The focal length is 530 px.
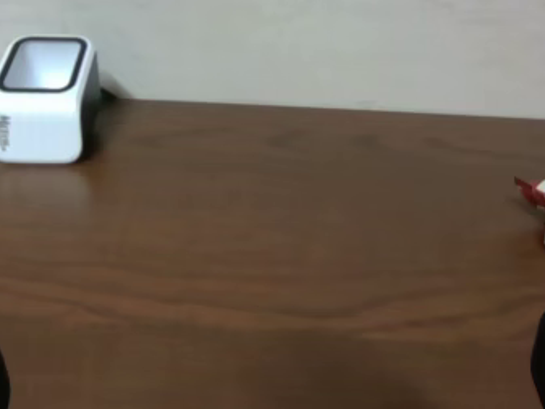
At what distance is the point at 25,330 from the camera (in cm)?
31.7

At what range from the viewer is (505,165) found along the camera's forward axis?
52.1 cm

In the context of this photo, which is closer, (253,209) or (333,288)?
(333,288)

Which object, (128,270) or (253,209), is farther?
(253,209)

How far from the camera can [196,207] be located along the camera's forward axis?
0.435 metres

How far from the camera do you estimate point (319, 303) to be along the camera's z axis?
350 mm

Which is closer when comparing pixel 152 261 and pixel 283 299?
pixel 283 299

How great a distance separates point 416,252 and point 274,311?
126mm

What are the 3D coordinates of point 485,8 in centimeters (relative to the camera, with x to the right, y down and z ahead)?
(22.3, -20.5, 54.6)

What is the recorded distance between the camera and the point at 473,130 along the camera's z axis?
587 millimetres

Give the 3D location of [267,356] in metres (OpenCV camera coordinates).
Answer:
(-0.003, 0.089, 0.312)

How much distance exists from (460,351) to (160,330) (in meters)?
0.181

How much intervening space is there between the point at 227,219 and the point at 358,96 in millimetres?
262

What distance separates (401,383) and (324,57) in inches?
15.05

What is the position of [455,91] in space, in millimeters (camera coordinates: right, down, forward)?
(207, -129, 597)

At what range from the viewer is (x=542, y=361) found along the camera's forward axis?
0.316ft

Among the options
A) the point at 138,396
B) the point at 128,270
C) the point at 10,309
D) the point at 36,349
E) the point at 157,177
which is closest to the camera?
the point at 138,396

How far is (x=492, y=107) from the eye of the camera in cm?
60.7

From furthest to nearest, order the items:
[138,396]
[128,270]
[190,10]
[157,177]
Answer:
1. [190,10]
2. [157,177]
3. [128,270]
4. [138,396]

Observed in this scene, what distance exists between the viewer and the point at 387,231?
420 mm

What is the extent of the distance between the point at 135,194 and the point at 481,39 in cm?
40.0

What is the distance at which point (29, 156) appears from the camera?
46.3 cm

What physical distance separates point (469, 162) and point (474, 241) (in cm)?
13.5
